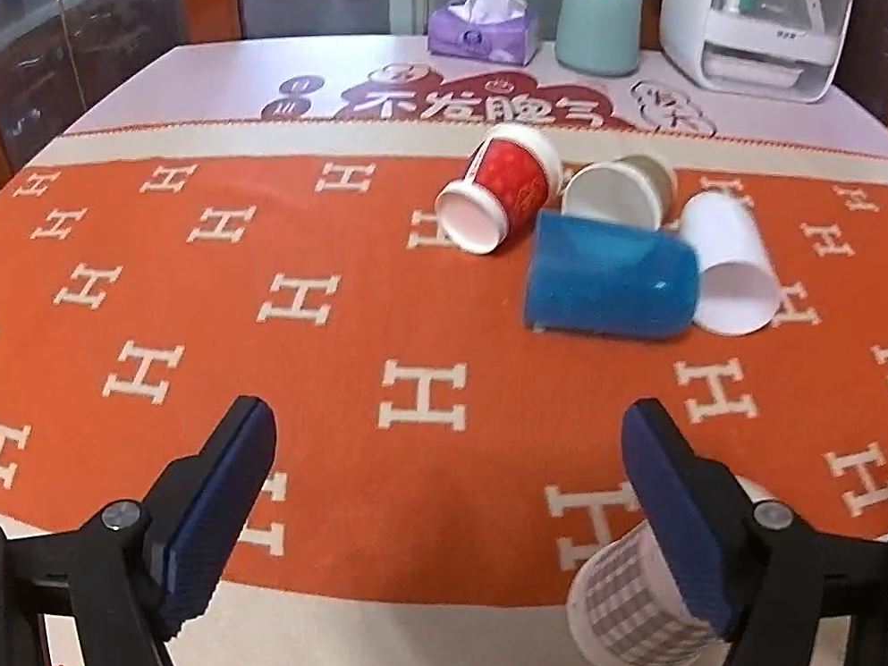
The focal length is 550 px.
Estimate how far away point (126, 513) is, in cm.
7.0
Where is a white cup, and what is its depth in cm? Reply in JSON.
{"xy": [740, 296], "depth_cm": 36.0}
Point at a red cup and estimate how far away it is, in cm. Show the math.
Position in the image: (517, 171)
Endpoints: (453, 242), (545, 137)
Size in the image = √((545 − 453)² + (242 − 137)²) = 140 px
Actual size ≈ 11.3 cm
Depth = focal length × actual size ÷ size in the image = 550 × 11.3 ÷ 140 = 44.4 cm
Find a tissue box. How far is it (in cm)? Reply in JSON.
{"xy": [511, 41], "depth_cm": 75.8}
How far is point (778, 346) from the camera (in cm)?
36.4
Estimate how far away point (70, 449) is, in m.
0.274
